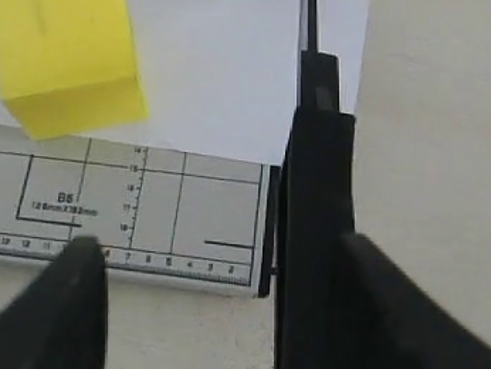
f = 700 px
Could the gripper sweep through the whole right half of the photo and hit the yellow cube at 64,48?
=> No
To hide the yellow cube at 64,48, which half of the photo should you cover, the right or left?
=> Left
